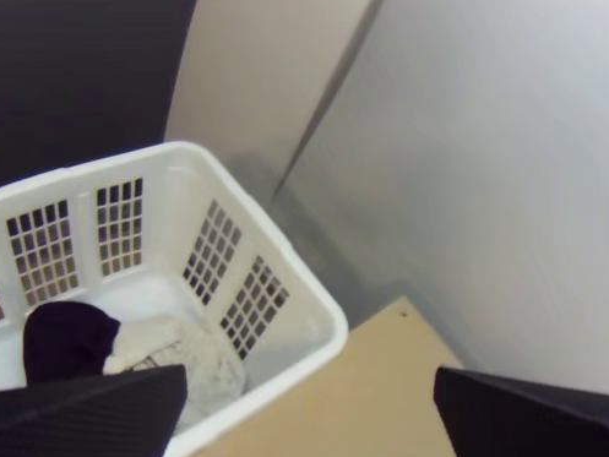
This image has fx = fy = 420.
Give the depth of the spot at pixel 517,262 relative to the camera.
The camera is 60.1 centimeters from the spot at pixel 517,262.
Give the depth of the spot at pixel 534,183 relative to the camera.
The camera is 55.6 centimeters from the spot at pixel 534,183.
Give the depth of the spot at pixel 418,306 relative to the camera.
The camera is 76.1 centimeters from the spot at pixel 418,306.
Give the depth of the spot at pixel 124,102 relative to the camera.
The camera is 119.0 centimeters from the spot at pixel 124,102.
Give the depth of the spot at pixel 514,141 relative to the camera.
The camera is 56.6 centimeters from the spot at pixel 514,141.
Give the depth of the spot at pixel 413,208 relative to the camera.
The camera is 72.7 centimeters from the spot at pixel 413,208.
